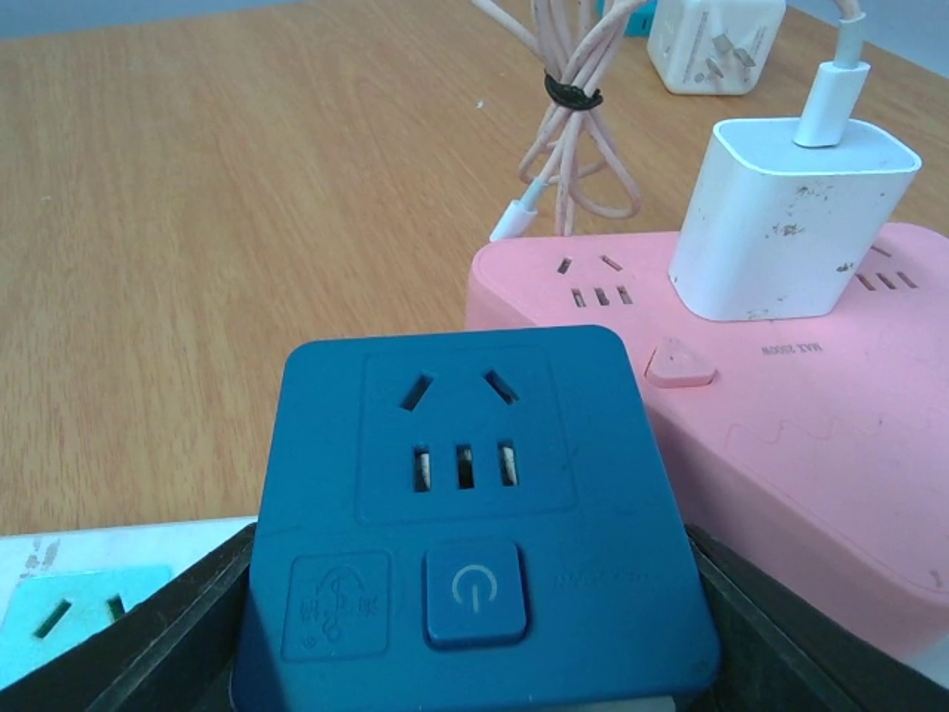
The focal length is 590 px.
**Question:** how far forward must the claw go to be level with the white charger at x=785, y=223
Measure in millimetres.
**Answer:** 56 millimetres

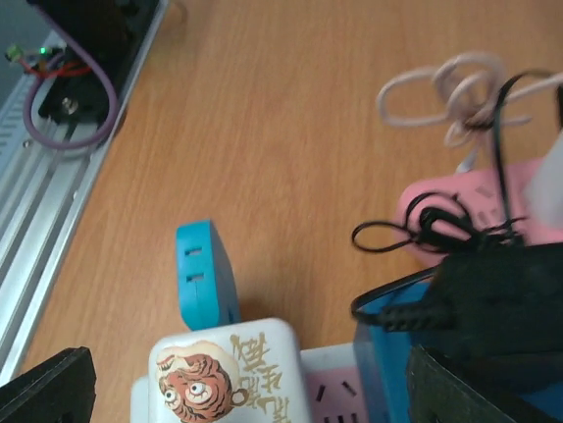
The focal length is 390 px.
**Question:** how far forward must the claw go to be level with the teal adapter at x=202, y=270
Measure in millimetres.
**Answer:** 69 millimetres

